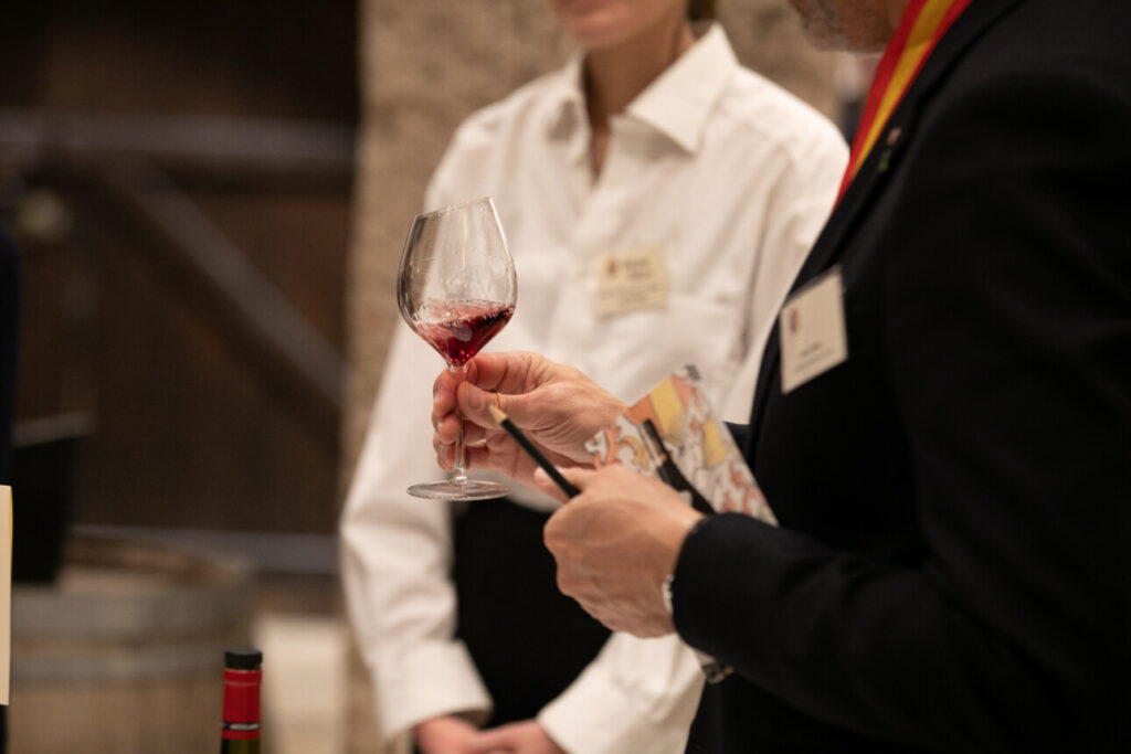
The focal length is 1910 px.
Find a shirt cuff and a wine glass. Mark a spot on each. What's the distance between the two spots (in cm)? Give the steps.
Shirt cuff: pixel (426, 687), depth ≈ 187.3 cm
Wine glass: pixel (458, 307), depth ≈ 140.6 cm
Gap in the image plane ≈ 36.1 cm
Depth gap = 187.3 - 140.6 = 46.7 cm
Straight-line distance = √(gap in the image plane² + depth gap²) = √(36.1² + 46.7²) = 59.0 cm
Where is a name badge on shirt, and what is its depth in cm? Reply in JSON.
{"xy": [812, 330], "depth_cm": 117.3}
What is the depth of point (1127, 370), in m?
1.036
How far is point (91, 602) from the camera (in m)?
2.096
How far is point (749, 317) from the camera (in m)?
1.807
